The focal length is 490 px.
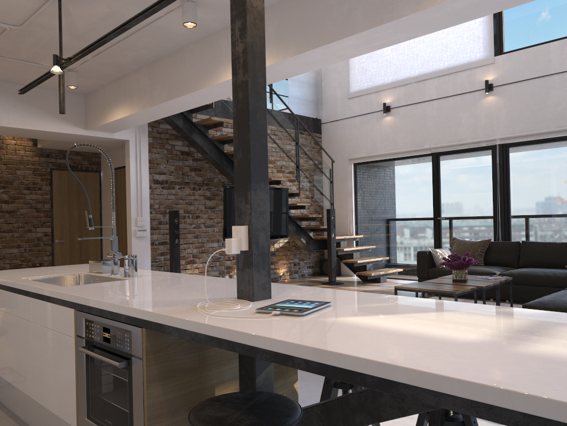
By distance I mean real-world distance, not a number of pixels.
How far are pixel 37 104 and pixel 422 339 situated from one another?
19.0 feet

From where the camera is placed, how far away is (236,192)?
1962 mm

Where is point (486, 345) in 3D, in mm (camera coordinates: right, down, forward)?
(485, 297, 1172)

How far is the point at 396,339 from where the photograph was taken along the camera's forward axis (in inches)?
49.3

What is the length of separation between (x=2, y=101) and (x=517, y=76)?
21.5 feet

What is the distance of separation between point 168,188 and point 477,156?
15.0ft

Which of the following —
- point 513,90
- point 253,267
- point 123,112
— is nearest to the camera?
point 253,267

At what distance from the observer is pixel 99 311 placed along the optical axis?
2.06 m

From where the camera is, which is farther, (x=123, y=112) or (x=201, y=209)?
(x=201, y=209)

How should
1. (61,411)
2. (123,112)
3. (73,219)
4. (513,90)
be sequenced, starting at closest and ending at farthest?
(61,411) → (123,112) → (513,90) → (73,219)

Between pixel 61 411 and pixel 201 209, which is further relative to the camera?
pixel 201 209

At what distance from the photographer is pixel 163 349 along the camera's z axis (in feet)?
6.06

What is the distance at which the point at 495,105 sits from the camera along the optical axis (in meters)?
7.03

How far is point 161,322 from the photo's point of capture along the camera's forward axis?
1693 mm

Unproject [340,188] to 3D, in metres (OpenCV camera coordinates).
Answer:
(1.05, -0.58, 9.05)

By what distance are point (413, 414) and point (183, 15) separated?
126 inches

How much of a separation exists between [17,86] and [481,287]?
5464 millimetres

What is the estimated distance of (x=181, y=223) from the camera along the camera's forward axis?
23.3ft

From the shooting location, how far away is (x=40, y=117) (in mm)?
5781

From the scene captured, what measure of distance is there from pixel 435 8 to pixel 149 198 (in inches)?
192

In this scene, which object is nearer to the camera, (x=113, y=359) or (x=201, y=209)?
(x=113, y=359)

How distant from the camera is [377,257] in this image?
847cm

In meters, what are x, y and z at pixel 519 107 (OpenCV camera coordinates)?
(3.27, -1.56, 6.79)
